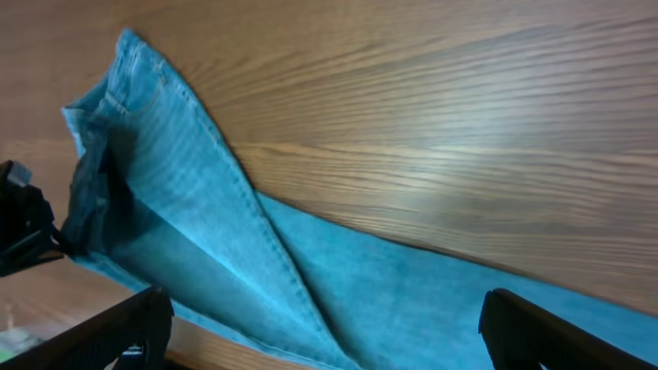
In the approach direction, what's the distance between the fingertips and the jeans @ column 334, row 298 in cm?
25.6 centimeters
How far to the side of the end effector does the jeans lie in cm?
0.9 centimeters to the right
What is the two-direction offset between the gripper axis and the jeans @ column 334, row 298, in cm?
0.9 centimeters to the right, 24.0 centimeters down
